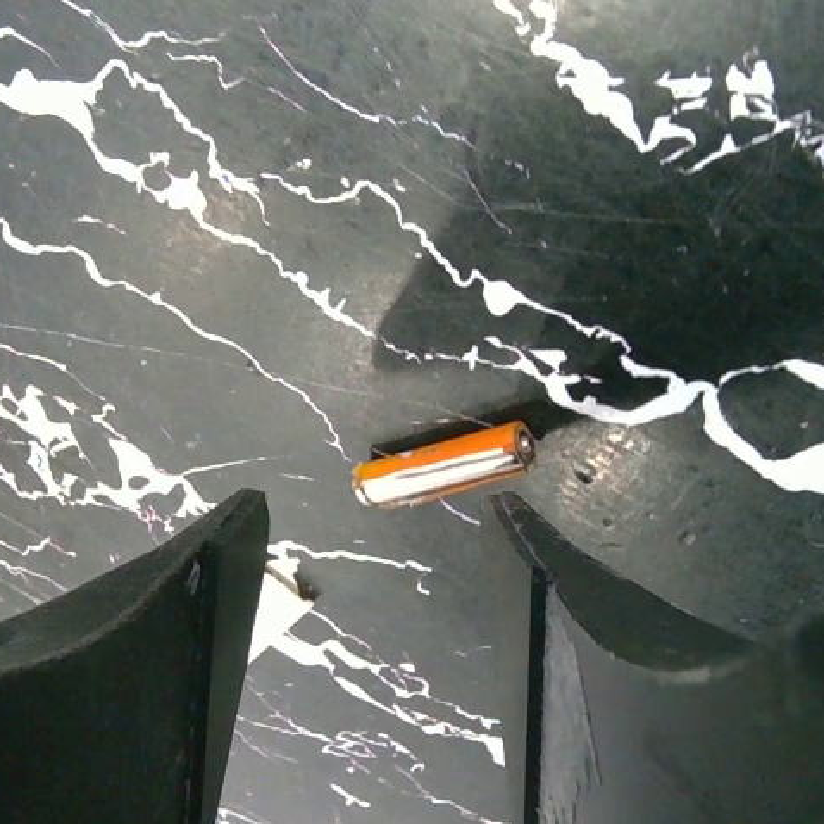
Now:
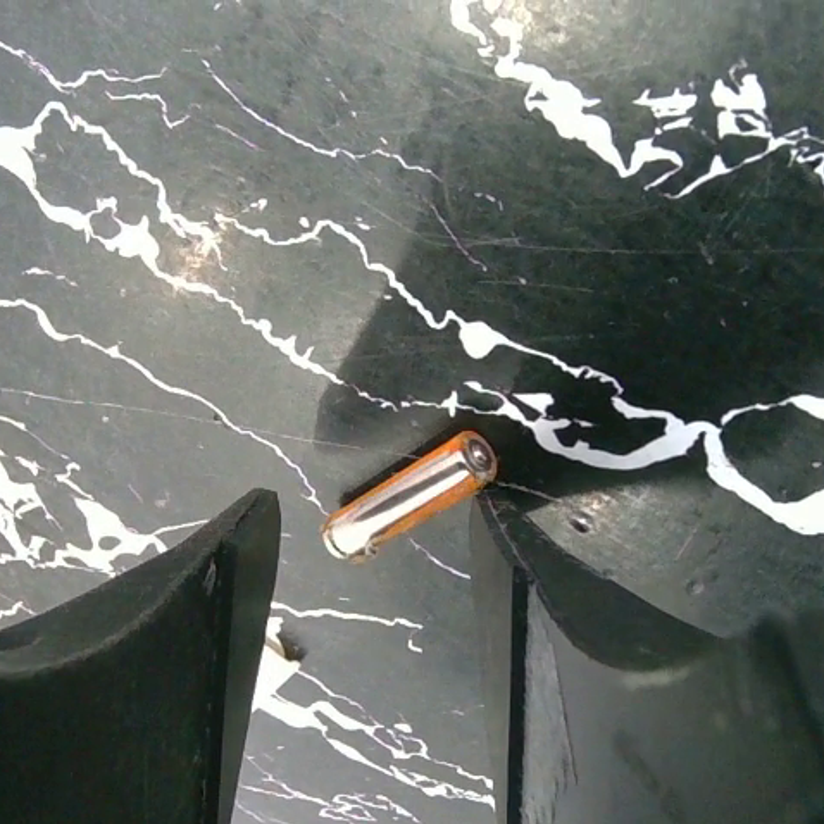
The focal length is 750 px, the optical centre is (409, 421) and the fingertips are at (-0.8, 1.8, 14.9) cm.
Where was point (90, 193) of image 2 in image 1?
[144, 148]
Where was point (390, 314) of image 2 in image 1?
[420, 271]
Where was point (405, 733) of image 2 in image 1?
[409, 672]
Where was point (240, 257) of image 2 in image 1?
[282, 213]
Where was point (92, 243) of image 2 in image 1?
[143, 195]
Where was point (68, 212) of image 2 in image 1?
[122, 164]
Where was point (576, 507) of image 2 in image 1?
[582, 459]
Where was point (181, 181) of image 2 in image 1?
[232, 139]
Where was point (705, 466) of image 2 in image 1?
[703, 423]
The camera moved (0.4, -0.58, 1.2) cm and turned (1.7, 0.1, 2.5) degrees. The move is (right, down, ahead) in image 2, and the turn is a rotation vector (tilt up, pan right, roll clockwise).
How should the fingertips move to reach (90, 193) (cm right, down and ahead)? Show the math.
Match in image 1: (144, 148)
Lens distortion: small
Without the rotation = (144, 148) rotated by (-1.7, -0.1, -2.5) degrees = (134, 184)
Disparity in x = 134 − 90 = 44 px
Pixels from centre = 134 − 409 = -275 px
Depth = (focal length × move right − pixels from centre × move ahead) / disparity = (750 × 0.4 − (-275) × 1.2) / 44 = (300 − (-330)) / 44 = 630 / 44 = 14.3 cm
Right of the camera = (x − centre x) × depth / focal length = (90 − 409) × 14.3 / 750 = -6.1 cm
Down from the camera = (y − centre y) × depth / focal length = (193 − 421) × 14.3 / 750 = -4.3 cm
From the fingertips = (right, down, depth) − fingertips = (-6.1, -4.3, 14.3) − (-0.8, 1.8, 14.9) = (-5.3, -6.1, -0.6) cm
Between the fingers? no
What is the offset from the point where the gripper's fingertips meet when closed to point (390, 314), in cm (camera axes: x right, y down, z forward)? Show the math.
Match in image 1: (420, 271)
Lens distortion: small
Without the rotation = (420, 271) rotated by (-1.7, -0.1, -2.5) degrees = (413, 294)
Disparity in x = 413 − 390 = 23 px
Pixels from centre = 413 − 409 = 4 px
Depth = (focal length × move right − pixels from centre × move ahead) / disparity = (750 × 0.4 − 4 × 1.2) / 23 = (300 − 4.8) / 23 = 295.2 / 23 = 12.8 cm
Right of the camera = (x − centre x) × depth / focal length = (390 − 409) × 12.8 / 750 = -0.3 cm
Down from the camera = (y − centre y) × depth / focal length = (314 − 421) × 12.8 / 750 = -1.8 cm
From the fingertips = (right, down, depth) − fingertips = (-0.3, -1.8, 12.8) − (-0.8, 1.8, 14.9) = (0.5, -3.6, -2.1) cm
Between the fingers? no
